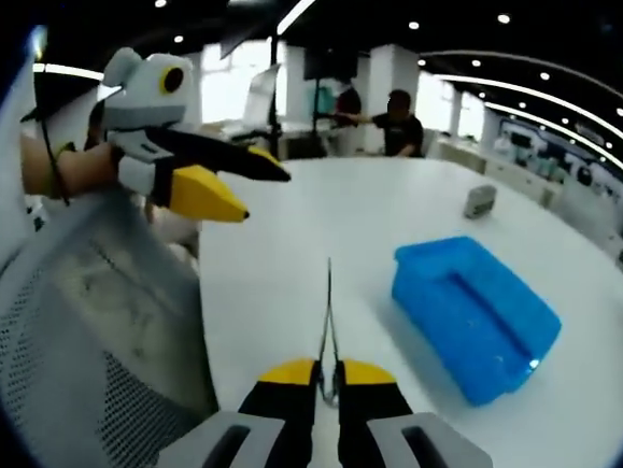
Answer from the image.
Of the white table near 291,232 and the blue container near 476,315, the camera is farther from the white table.
Of the spot at pixel 449,388 and the tweezers near 328,318, the camera is farther from the tweezers near 328,318.
Of the spot at pixel 480,407 and the spot at pixel 319,283, the camera is farther from the spot at pixel 319,283.
Of the spot at pixel 440,301 and the spot at pixel 471,285, the camera is farther from the spot at pixel 471,285.
Of the spot at pixel 486,136 and the spot at pixel 194,90, the camera is farther from the spot at pixel 486,136.
Going straight from the tweezers near 328,318 to the blue container near 476,315 covers 0.16 m.
